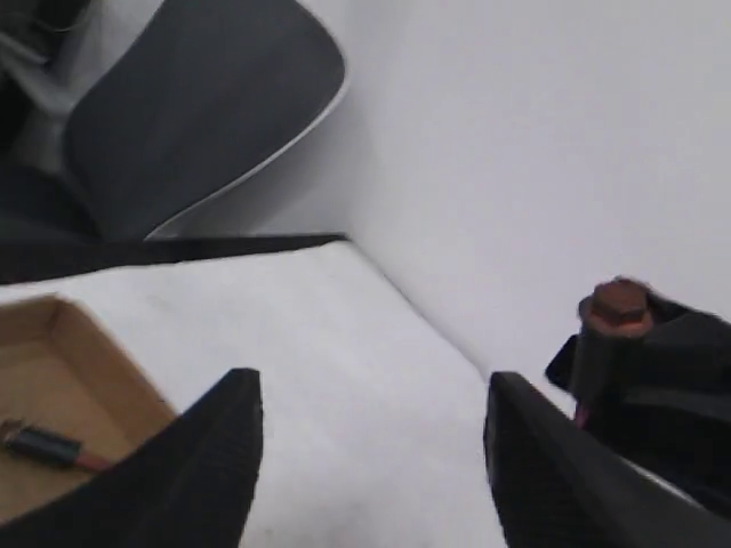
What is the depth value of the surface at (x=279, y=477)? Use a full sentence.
Relative to the camera, the surface at (x=279, y=477) sits at a depth of 45.6 cm.
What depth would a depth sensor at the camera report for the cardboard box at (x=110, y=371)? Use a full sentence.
Relative to the camera, the cardboard box at (x=110, y=371) sits at a depth of 40.3 cm.
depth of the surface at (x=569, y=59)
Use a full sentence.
The range from the camera to the surface at (x=569, y=59) is 70.4 cm.
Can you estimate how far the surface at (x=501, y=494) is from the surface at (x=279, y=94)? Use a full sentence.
The surface at (x=501, y=494) lies at a distance from the surface at (x=279, y=94) of about 76.6 cm.
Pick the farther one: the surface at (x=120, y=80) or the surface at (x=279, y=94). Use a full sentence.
Between the surface at (x=120, y=80) and the surface at (x=279, y=94), the object deeper in the scene is the surface at (x=120, y=80).
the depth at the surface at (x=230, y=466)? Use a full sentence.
The surface at (x=230, y=466) lies at roughly 10.4 cm from the camera.
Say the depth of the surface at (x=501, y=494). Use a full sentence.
The z-distance from the camera to the surface at (x=501, y=494) is 11.3 cm.
